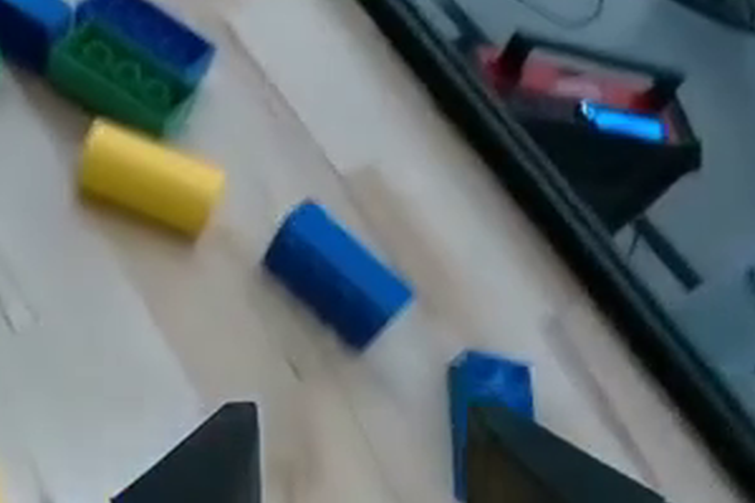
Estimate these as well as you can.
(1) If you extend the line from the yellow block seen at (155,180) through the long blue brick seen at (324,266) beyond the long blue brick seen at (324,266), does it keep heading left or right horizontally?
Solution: right
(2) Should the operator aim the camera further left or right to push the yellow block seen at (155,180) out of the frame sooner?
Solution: right
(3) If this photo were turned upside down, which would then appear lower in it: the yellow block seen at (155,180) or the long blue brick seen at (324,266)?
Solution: the yellow block
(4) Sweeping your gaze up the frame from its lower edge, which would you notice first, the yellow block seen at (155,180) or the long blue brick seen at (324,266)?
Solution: the long blue brick
